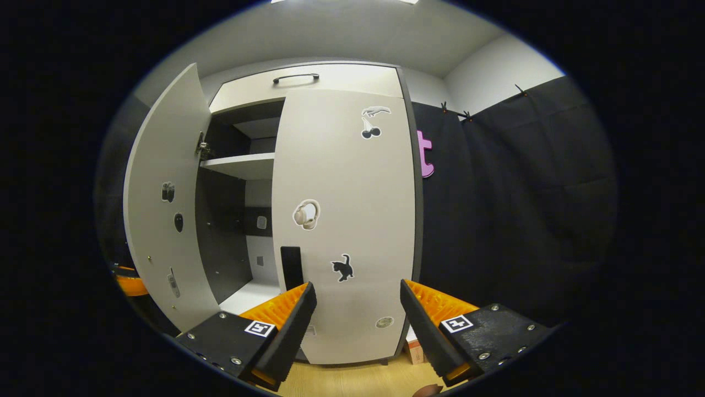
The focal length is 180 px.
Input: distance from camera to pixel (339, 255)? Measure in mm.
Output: 280
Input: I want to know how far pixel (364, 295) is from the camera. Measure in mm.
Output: 285
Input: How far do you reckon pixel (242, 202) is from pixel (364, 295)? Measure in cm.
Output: 54.5
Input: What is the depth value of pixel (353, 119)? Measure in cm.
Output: 29.6
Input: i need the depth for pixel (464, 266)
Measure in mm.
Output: 761
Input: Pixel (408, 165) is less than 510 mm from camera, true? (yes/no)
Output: Yes.
